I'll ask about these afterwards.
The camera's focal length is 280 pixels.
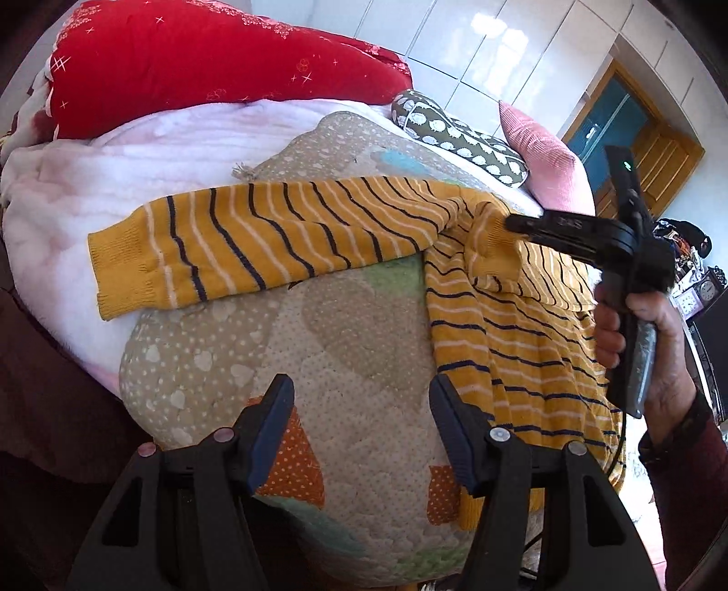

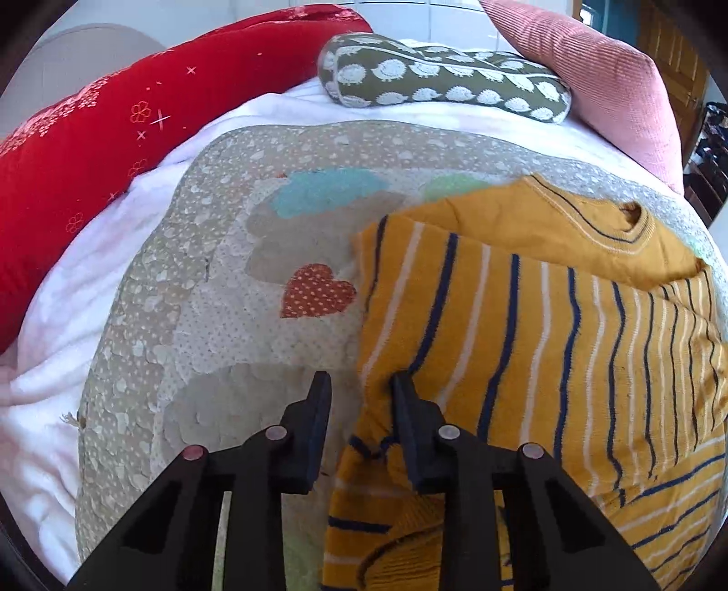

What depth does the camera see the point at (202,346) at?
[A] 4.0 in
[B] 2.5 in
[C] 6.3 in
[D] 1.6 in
C
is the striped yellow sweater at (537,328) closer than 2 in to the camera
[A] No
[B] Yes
A
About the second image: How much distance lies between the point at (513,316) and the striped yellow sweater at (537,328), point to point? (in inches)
0.6 in
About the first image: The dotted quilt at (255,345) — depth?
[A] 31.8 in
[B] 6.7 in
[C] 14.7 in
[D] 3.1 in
B
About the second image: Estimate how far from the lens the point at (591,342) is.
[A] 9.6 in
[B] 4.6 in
B
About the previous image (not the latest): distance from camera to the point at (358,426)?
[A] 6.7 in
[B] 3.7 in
A
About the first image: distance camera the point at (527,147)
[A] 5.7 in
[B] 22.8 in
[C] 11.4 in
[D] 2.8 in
B
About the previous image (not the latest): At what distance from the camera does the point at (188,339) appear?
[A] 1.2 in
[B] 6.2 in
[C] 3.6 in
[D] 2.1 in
B
